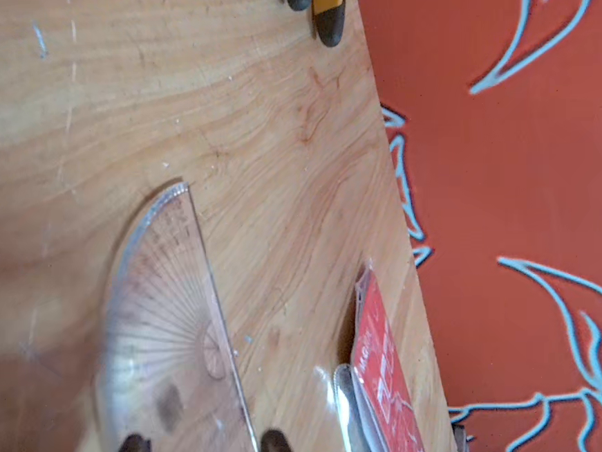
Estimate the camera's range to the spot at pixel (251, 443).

~16.2 centimetres

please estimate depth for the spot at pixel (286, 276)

~20.2 centimetres

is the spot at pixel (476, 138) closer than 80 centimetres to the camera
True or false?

True

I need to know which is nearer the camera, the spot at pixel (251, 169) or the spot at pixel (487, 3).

The spot at pixel (251, 169)

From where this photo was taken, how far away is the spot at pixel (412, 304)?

~42.8 centimetres

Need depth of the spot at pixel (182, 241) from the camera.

~13.6 centimetres

